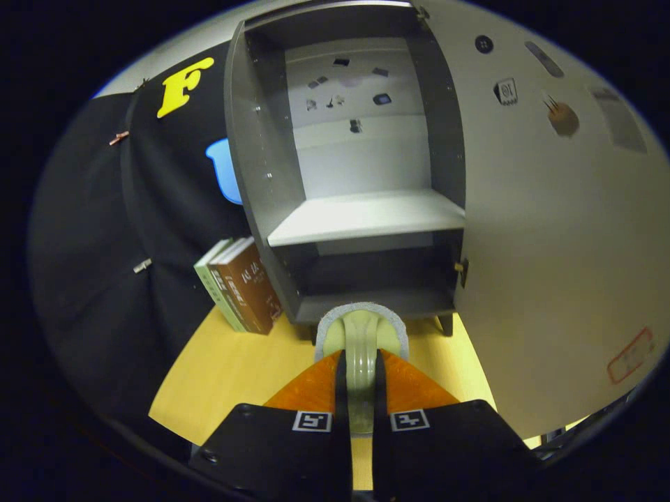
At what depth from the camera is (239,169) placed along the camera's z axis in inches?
12.55

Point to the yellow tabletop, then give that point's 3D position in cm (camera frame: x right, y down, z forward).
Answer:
(225,376), at (-28.1, 34.2, 43.0)

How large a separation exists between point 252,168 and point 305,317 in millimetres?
342

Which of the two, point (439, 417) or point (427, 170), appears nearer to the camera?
point (439, 417)

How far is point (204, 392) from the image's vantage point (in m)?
0.386

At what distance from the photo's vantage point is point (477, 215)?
26.7cm

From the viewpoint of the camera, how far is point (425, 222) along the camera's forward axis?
14.64 inches

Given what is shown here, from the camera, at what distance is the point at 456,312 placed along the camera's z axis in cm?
37.2

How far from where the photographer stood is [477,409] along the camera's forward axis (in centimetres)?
5.4

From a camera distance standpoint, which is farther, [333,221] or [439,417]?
[333,221]

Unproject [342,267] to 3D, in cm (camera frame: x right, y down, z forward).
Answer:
(1.9, 4.9, 59.4)

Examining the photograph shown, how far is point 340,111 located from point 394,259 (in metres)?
0.472

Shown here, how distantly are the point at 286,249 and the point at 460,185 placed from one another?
1.219ft

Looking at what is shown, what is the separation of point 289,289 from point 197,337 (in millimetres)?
423

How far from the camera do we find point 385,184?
57.7 cm

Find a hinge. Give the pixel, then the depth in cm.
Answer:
(461,270), 33.9 cm

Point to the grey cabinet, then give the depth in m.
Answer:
[356, 216], 0.438 m

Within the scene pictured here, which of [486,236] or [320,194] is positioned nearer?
[486,236]

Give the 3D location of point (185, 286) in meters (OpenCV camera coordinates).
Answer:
(-0.650, 0.162, 0.828)

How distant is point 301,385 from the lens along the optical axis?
0.323ft
